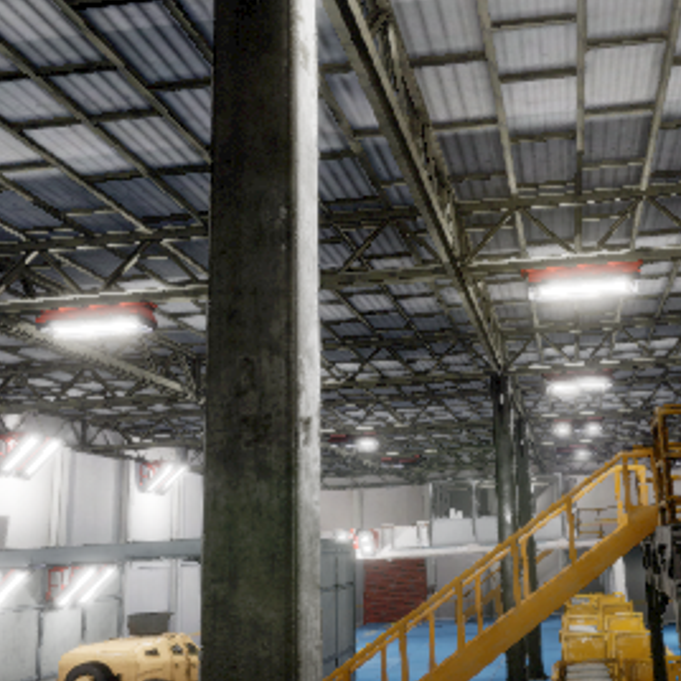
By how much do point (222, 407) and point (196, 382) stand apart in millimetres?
17414

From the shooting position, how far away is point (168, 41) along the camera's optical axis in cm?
875

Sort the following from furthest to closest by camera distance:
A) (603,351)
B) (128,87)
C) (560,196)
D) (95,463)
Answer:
(95,463)
(603,351)
(560,196)
(128,87)

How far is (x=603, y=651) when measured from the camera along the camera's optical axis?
15561 millimetres

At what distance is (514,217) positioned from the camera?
12.8 meters

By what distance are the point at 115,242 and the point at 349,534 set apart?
1044 inches

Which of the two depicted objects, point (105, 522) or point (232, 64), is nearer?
point (232, 64)

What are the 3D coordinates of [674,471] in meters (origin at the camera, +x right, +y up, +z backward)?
(19.90, -7.80, -45.17)

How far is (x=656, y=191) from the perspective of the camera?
11462mm

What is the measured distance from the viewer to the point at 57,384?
2488 cm

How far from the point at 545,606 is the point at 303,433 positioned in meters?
7.30

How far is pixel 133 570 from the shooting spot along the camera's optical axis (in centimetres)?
3248

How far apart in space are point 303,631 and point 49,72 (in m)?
7.42

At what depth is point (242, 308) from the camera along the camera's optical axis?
4.04m

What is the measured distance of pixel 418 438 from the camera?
124 feet

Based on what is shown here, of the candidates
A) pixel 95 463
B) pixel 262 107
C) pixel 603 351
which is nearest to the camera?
pixel 262 107

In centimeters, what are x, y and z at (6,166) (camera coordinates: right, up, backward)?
(-412, 220, -1155)

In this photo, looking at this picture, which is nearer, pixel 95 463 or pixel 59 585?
pixel 59 585

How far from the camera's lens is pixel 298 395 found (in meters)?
3.93

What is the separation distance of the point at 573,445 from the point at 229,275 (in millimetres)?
30718

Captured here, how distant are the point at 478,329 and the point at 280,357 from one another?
11.3 metres

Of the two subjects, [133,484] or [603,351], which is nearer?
[603,351]

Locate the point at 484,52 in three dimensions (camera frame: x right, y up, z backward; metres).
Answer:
(1.57, 3.03, -8.56)
